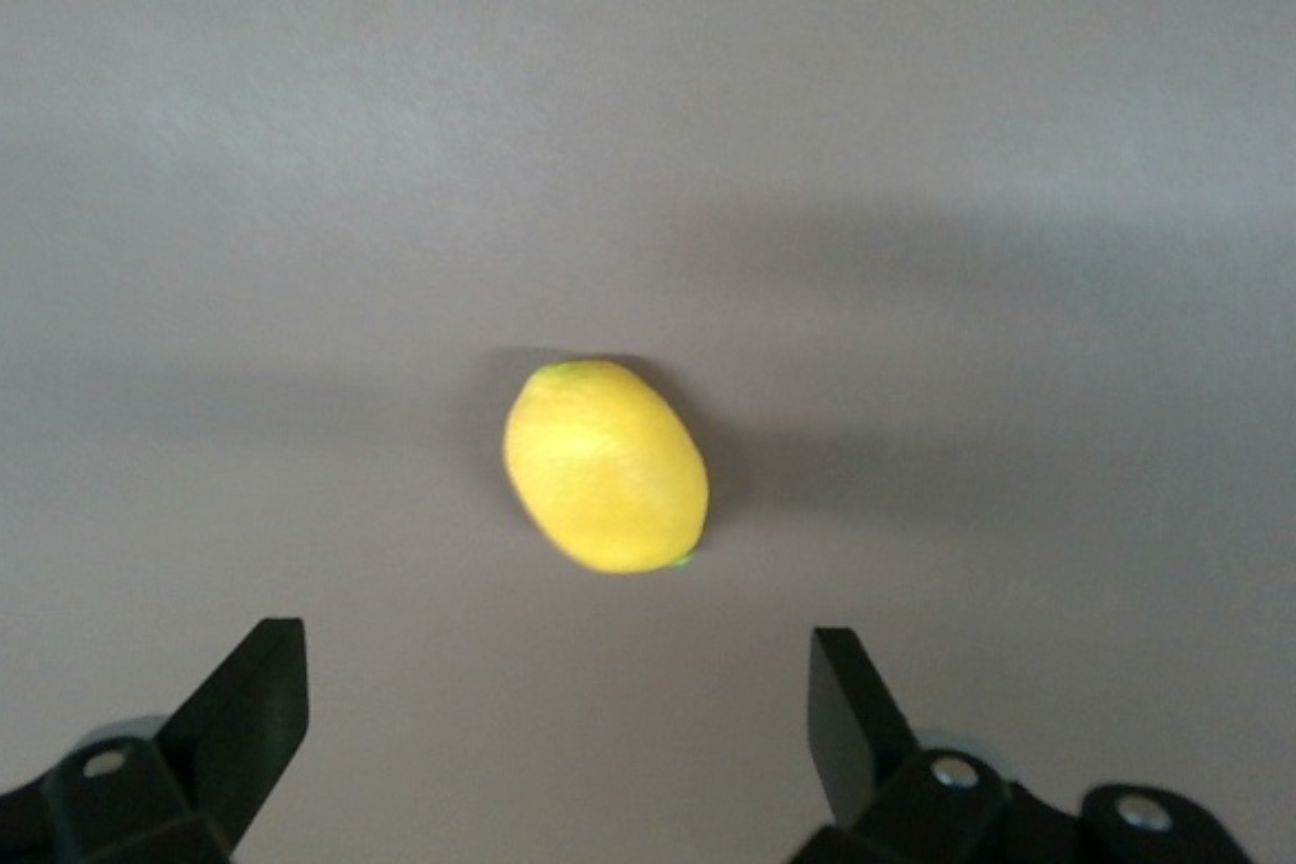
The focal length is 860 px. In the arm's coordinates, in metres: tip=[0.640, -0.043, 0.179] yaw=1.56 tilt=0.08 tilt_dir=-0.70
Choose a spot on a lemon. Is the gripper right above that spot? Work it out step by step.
Lemon: at (607, 466)
Spot straight below the gripper: (602, 468)
Gap right in the image: about 0.002 m
Gap up in the image: about 0.001 m
Image right, in the arm's axes = (cos(yaw), sin(yaw)) = (cos(1.56), sin(1.56)) = (0.011, 1.000)
Image up, in the arm's axes = (-sin(yaw), cos(yaw)) = (-1.000, 0.011)
Move = gap right * image right + gap up * image up = 0.002 * (0.011, 1.000) + 0.001 * (-1.000, 0.011) = (-0.001, 0.002) m
Goal = tip + move = (0.640, -0.043) + (-0.001, 0.002) = (0.639, -0.041) m
Distance to move = sqrt((-0.001)^2 + 0.002^2) = 0.002 m
Lined up (within 0.02 m)? 0.002 < 0.02, so yes
